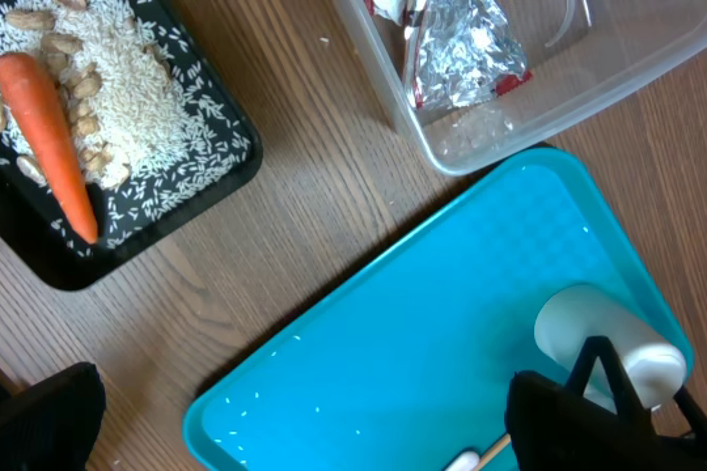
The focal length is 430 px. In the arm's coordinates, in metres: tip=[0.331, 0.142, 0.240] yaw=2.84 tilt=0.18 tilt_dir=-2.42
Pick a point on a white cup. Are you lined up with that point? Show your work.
White cup: pixel (580, 314)
Where the gripper would land: (276, 183)
Error right in the picture ~ 0.252 m
Error up in the picture ~ -0.107 m
Picture right, in the arm's axes = (cos(yaw), sin(yaw)) = (cos(2.84), sin(2.84)) = (-0.955, 0.297)
Picture up, in the arm's axes = (-sin(yaw), cos(yaw)) = (-0.297, -0.955)
Move = error right * picture right + error up * picture up = 0.252 * (-0.955, 0.297) + (-0.107) * (-0.297, -0.955) = (-0.209, 0.177) m
Target = tip + move = (0.331, 0.142) + (-0.209, 0.177) = (0.122, 0.319) m
Length of the move = sqrt((-0.209)**2 + 0.177**2) = 0.274 m
Lined up (within 0.02 m)? 0.274 >= 0.02, so no
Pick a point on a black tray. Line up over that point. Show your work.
Black tray: pixel (21, 211)
Where the gripper would land: (276, 183)
Error right in the picture ~ -0.189 m
Error up in the picture ~ -0.017 m
Picture right, in the arm's axes = (cos(yaw), sin(yaw)) = (cos(2.84), sin(2.84)) = (-0.955, 0.297)
Picture up, in the arm's axes = (-sin(yaw), cos(yaw)) = (-0.297, -0.955)
Move = error right * picture right + error up * picture up = -0.189 * (-0.955, 0.297) + (-0.017) * (-0.297, -0.955) = (0.186, -0.040) m
Target = tip + move = (0.331, 0.142) + (0.186, -0.040) = (0.517, 0.102) m
Length of the move = sqrt(0.186**2 + (-0.040)**2) = 0.190 m
Lined up before the move (within 0.02 m)? 0.190 >= 0.02, so no
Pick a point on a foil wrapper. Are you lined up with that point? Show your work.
Foil wrapper: pixel (466, 56)
Where the gripper would land: (276, 183)
Error right in the picture ~ 0.128 m
Error up in the picture ~ 0.091 m
Picture right, in the arm's axes = (cos(yaw), sin(yaw)) = (cos(2.84), sin(2.84)) = (-0.955, 0.297)
Picture up, in the arm's axes = (-sin(yaw), cos(yaw)) = (-0.297, -0.955)
Move = error right * picture right + error up * picture up = 0.128 * (-0.955, 0.297) + 0.091 * (-0.297, -0.955) = (-0.149, -0.049) m
Target = tip + move = (0.331, 0.142) + (-0.149, -0.049) = (0.182, 0.093) m
Length of the move = sqrt((-0.149)**2 + (-0.049)**2) = 0.157 m
Lined up (within 0.02 m)? 0.157 >= 0.02, so no
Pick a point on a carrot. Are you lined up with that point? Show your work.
Carrot: pixel (26, 87)
Where the gripper would land: (276, 183)
Error right in the picture ~ -0.154 m
Error up in the picture ~ 0.070 m
Picture right, in the arm's axes = (cos(yaw), sin(yaw)) = (cos(2.84), sin(2.84)) = (-0.955, 0.297)
Picture up, in the arm's axes = (-sin(yaw), cos(yaw)) = (-0.297, -0.955)
Move = error right * picture right + error up * picture up = -0.154 * (-0.955, 0.297) + 0.070 * (-0.297, -0.955) = (0.126, -0.113) m
Target = tip + move = (0.331, 0.142) + (0.126, -0.113) = (0.457, 0.029) m
Length of the move = sqrt(0.126**2 + (-0.113)**2) = 0.169 m
Lined up (within 0.02 m)? 0.169 >= 0.02, so no
